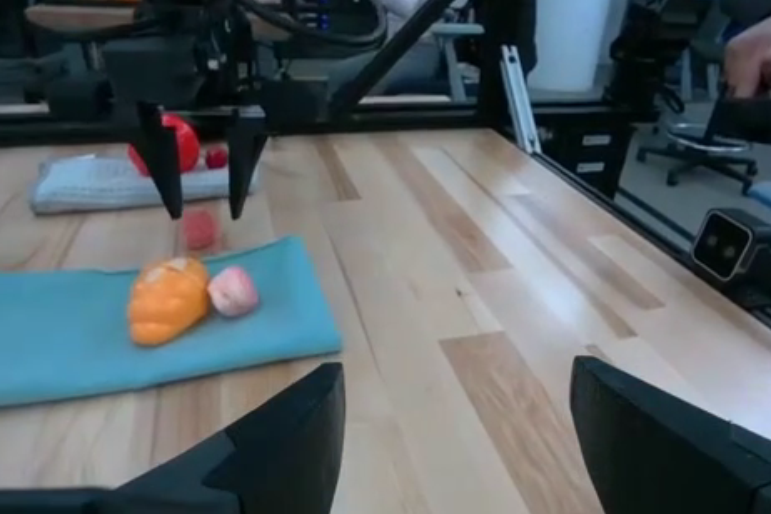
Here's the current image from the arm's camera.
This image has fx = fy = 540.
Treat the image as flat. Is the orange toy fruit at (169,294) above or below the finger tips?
Above.
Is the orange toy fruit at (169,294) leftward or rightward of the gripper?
Left.
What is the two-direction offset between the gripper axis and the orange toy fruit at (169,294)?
Left: 15.0 cm, then down: 5.5 cm.
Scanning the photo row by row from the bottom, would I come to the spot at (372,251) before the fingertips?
No.
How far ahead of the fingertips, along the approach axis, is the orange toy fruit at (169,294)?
19.9 cm.
